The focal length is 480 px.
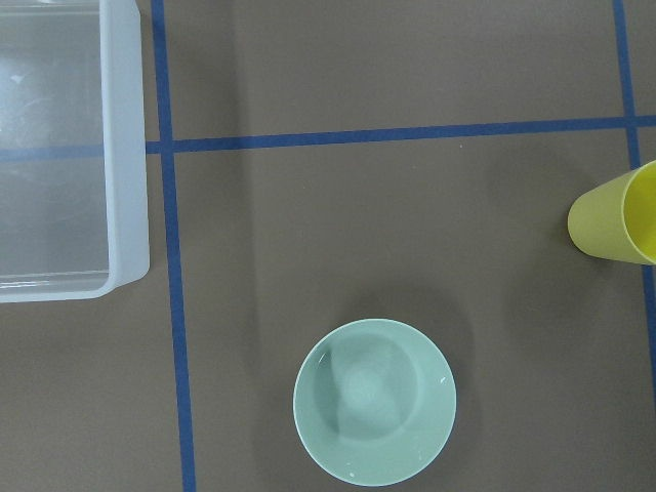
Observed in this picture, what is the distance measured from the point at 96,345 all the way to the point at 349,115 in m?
0.269

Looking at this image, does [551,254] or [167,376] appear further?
[551,254]

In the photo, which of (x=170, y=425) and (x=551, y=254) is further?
(x=551, y=254)

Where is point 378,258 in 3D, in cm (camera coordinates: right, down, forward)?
(4.1, 0.8, 38.9)

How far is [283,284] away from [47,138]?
0.704 ft

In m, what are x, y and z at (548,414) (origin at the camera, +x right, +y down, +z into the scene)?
(0.183, 0.138, 0.395)

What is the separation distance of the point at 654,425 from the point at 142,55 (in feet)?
1.713

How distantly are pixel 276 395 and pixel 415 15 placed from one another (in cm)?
33.2

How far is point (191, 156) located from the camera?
1.240 feet

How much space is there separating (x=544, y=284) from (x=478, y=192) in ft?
0.313

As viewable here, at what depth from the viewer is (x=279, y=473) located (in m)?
0.375

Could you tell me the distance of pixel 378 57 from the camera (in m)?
0.394

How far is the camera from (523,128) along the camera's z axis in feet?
1.323

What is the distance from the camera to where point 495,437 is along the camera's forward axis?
39.1 cm

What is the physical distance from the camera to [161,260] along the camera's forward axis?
1.223 ft

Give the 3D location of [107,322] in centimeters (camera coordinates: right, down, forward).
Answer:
(-17.0, 5.7, 36.7)

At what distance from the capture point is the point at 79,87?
0.372 meters

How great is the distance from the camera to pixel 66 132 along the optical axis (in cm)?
37.0

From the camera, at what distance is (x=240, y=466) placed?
0.372 meters

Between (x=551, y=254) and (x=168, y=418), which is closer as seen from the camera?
(x=168, y=418)

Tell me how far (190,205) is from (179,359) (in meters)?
0.120
